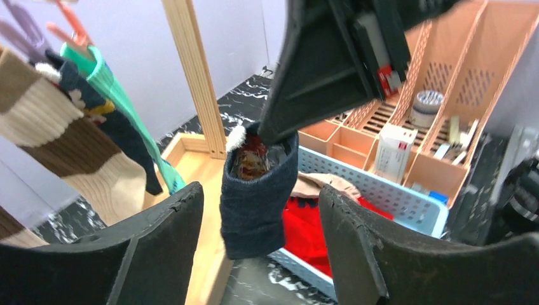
Suppose a robot must pull the orange clip seen at (x=79, y=40), not push it, so it lines up with the image centre. Which side of the orange clip seen at (x=79, y=40) should the gripper hold, right or left? right
When the brown-and-beige sock seen at (x=46, y=126) is dragged toward the photo's centre, which side of it leads, right or left? right
If the arm reached for the image centre instead of the brown-and-beige sock seen at (x=46, y=126), which way would it be off from the brown-and-beige sock seen at (x=46, y=126), left or right? right
Turn the image upside down: which of the purple clip seen at (x=30, y=42) or the brown-and-beige sock seen at (x=46, y=126) would now appear higher? the brown-and-beige sock
